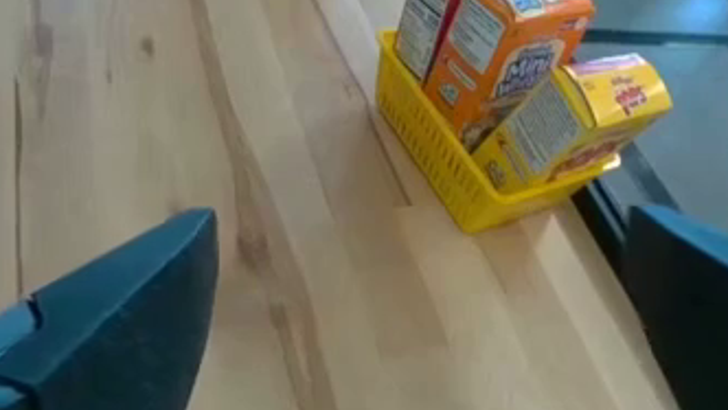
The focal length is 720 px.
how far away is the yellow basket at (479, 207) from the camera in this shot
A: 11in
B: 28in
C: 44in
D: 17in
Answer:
D
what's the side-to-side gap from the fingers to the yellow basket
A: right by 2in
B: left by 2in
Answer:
A
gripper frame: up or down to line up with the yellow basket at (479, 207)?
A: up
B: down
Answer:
B
